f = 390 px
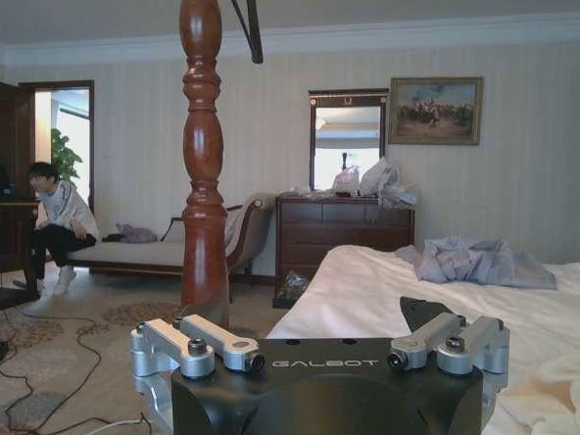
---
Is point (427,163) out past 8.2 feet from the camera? yes
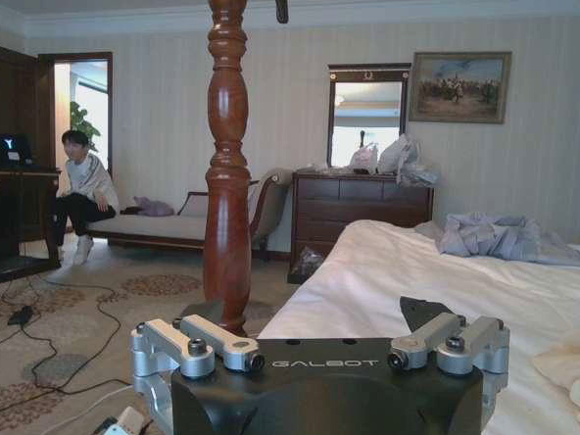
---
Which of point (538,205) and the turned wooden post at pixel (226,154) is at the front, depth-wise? The turned wooden post at pixel (226,154) is the nearer one.
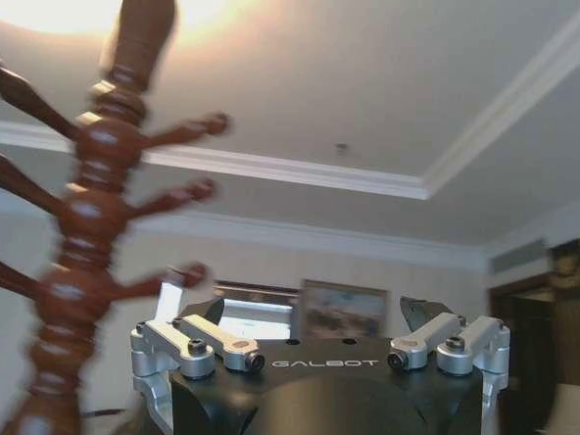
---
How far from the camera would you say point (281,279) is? 11.6 feet from the camera.
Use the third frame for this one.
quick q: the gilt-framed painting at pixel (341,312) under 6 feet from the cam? no
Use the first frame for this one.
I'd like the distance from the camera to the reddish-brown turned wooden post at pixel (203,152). Its depth is about 2.5 feet.
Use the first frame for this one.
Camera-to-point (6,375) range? Maybe 6.0 feet.
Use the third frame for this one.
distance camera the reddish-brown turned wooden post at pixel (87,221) The reddish-brown turned wooden post at pixel (87,221) sits about 1.4 feet away.
